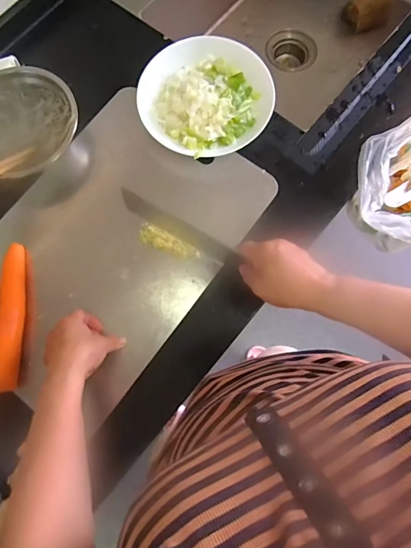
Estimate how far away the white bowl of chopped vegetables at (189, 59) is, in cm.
57.9
